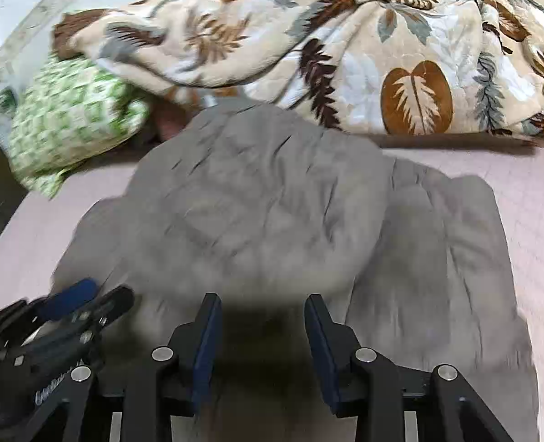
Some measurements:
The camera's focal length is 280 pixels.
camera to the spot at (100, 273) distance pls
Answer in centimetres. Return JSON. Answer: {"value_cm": 23.0}
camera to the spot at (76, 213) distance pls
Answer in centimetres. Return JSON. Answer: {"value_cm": 44.3}
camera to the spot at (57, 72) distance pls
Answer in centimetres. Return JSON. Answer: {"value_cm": 41.2}
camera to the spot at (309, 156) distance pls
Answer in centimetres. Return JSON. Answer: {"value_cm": 24.2}
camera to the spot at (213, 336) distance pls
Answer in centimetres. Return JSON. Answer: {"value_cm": 9.5}
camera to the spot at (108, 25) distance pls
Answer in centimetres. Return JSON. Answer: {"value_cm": 34.7}
